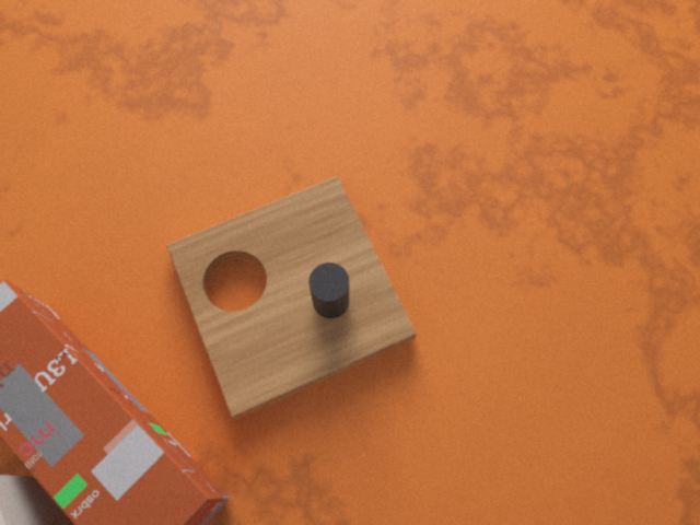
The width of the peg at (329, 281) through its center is 1.6cm.
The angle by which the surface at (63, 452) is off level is 0°.
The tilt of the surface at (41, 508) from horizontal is 90°.
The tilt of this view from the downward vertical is 20°.
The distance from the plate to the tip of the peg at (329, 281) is 2.7cm.
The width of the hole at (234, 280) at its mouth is 2.9cm.
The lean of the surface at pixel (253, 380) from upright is 90°.
